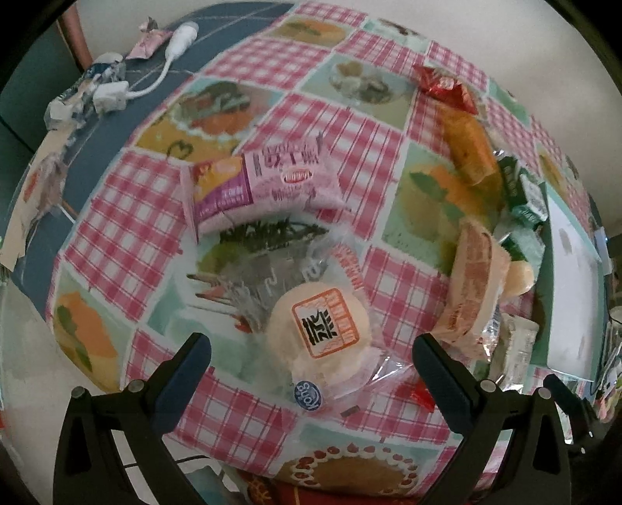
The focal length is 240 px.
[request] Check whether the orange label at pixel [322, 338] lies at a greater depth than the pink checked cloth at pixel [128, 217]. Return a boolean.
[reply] False
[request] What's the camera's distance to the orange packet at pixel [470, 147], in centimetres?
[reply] Around 16.1 centimetres.
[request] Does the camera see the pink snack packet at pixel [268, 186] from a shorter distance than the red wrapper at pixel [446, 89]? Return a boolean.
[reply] True
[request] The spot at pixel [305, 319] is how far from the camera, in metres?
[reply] It's about 0.108 metres away.
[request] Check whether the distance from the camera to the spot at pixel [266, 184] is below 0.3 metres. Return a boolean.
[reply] True
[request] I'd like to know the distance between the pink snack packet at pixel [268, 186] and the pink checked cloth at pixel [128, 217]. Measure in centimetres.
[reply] It's about 12.4 centimetres.
